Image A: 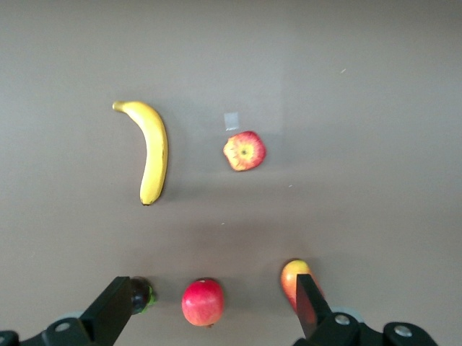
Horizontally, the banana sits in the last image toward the left.
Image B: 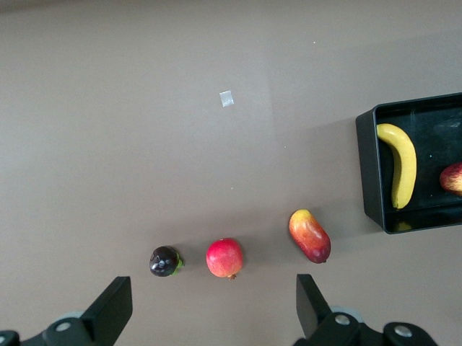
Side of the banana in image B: right.
